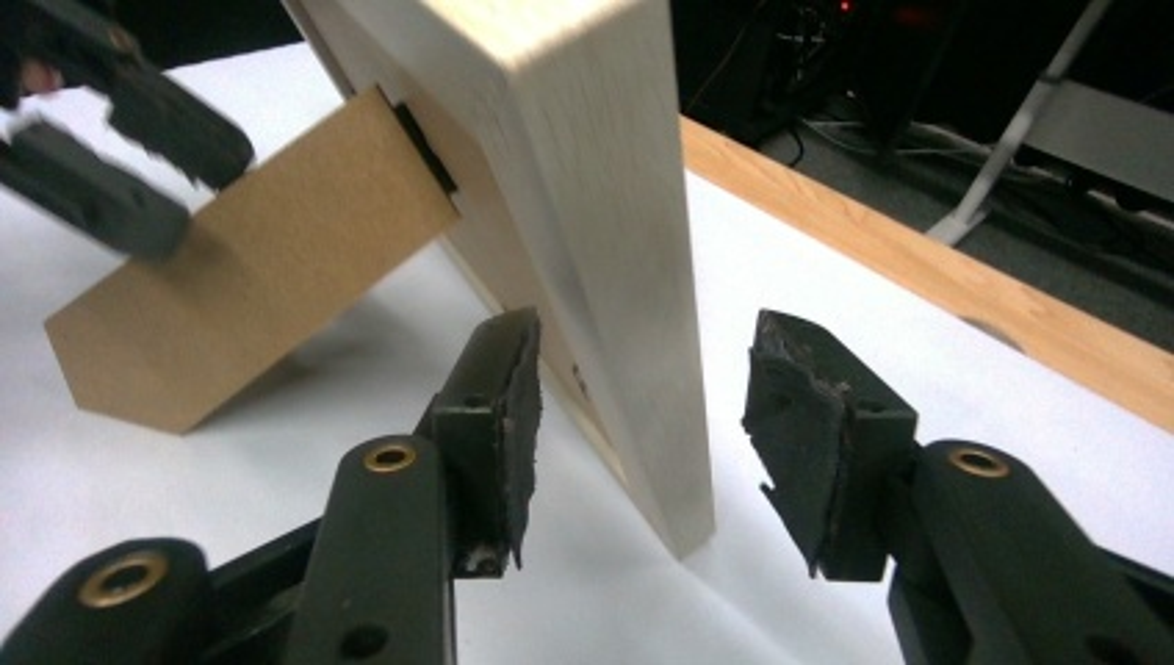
I'm curious how wide the leg at pixel column 264, row 264 is.
Options: 5.1 cm | 7.5 cm
=> 5.1 cm
How far does the camera sit from the leg at pixel column 264, row 264?
Options: 4.2 cm | 19.6 cm | 2.0 cm | 9.1 cm
=> 19.6 cm
